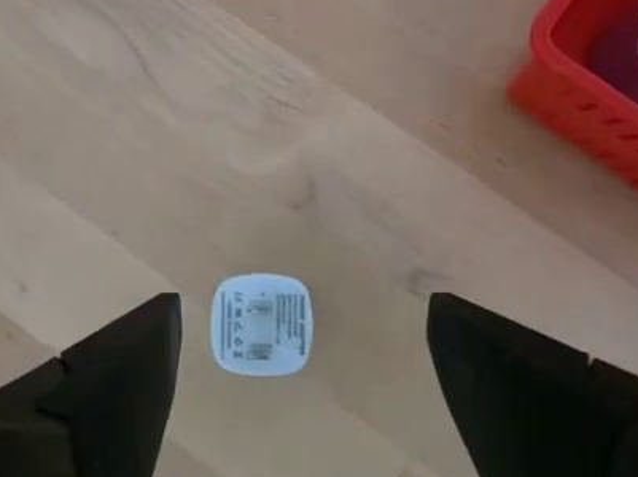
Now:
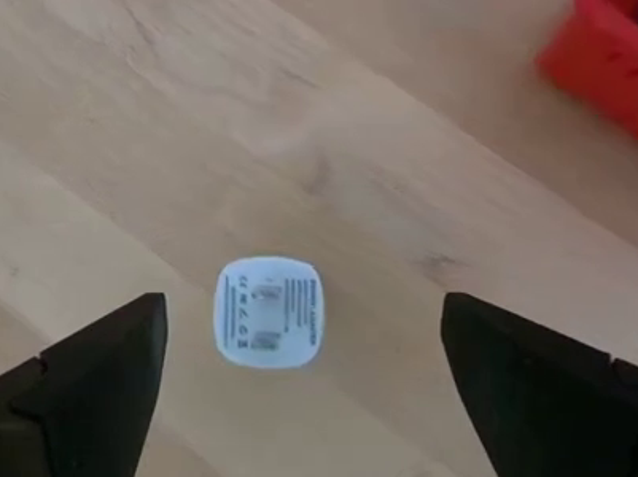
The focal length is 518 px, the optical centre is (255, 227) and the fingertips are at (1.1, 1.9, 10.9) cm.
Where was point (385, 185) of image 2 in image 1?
[369, 204]
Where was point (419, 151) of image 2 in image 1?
[400, 173]
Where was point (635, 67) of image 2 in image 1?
[587, 102]
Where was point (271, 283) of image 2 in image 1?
[264, 298]
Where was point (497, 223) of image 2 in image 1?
[474, 239]
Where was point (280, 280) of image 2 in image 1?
[272, 296]
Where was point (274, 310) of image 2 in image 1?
[267, 323]
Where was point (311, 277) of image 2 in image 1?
[300, 292]
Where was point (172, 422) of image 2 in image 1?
[173, 427]
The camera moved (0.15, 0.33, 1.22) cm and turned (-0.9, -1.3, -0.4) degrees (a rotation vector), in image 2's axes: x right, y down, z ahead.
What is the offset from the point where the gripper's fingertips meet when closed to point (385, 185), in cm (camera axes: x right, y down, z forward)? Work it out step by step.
In image 1: (369, 204)
Lens distortion: small
Without the rotation = (369, 204) rotated by (0.9, 1.3, 0.4) degrees = (382, 197)
Parallax in y = 197 − 185 = 12 px
Pixels from centre = 197 − 227 = -30 px
Depth = (focal length × move down − pixels from centre × move ahead) / parallax = (518 × 0.33 − (-30) × 1.22) / 12 = (170.94 − (-36.6)) / 12 = 207.54 / 12 = 17.3 cm
Right of the camera = (x − centre x) × depth / focal length = (385 − 255) × 17.3 / 518 = 4.3 cm
Down from the camera = (y − centre y) × depth / focal length = (185 − 227) × 17.3 / 518 = -1.4 cm
Offset = (right, down, depth) − fingertips = (4.3, -1.4, 17.3) − (1.1, 1.9, 10.9) = (3.2, -3.3, 6.4) cm
Between the fingers? no
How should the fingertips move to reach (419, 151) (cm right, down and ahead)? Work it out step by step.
In image 1: (400, 173)
Lens distortion: small
Without the rotation = (400, 173) rotated by (0.9, 1.3, 0.4) degrees = (413, 165)
Parallax in y = 165 − 151 = 14 px
Pixels from centre = 165 − 227 = -62 px
Depth = (focal length × move down − pixels from centre × move ahead) / parallax = (518 × 0.33 − (-62) × 1.22) / 14 = (170.94 − (-75.64)) / 14 = 246.58 / 14 = 17.6 cm
Right of the camera = (x − centre x) × depth / focal length = (419 − 255) × 17.6 / 518 = 5.6 cm
Down from the camera = (y − centre y) × depth / focal length = (151 − 227) × 17.6 / 518 = -2.6 cm
Offset = (right, down, depth) − fingertips = (5.6, -2.6, 17.6) − (1.1, 1.9, 10.9) = (4.5, -4.5, 6.7) cm
Between the fingers? no
